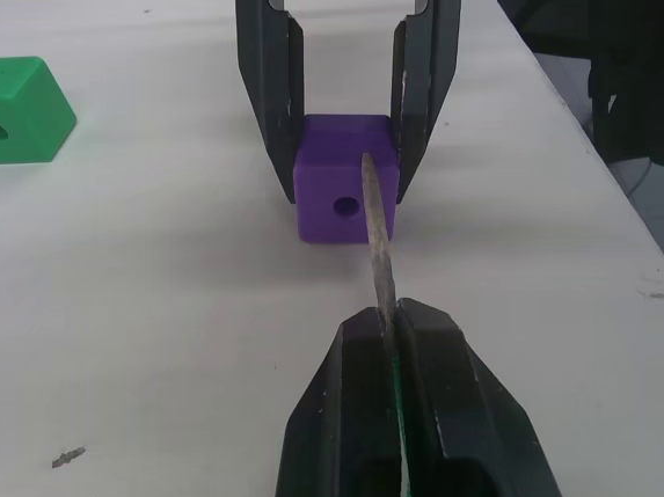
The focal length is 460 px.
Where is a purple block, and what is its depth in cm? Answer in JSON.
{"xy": [337, 139], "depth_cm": 13.1}
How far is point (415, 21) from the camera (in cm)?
11.6
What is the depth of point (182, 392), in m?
0.11
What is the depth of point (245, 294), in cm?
13.2
